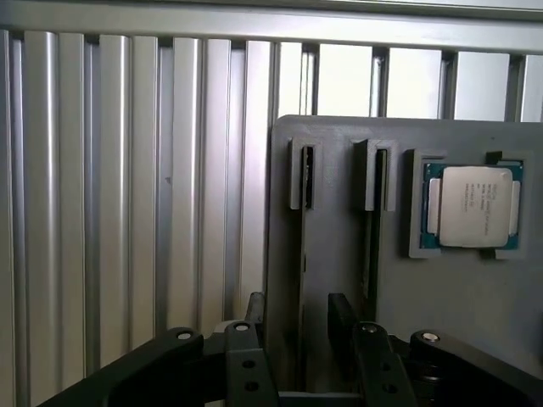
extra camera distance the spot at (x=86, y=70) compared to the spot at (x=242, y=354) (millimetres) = 94
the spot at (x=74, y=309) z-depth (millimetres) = 191
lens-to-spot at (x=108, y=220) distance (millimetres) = 189
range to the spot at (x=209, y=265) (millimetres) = 192
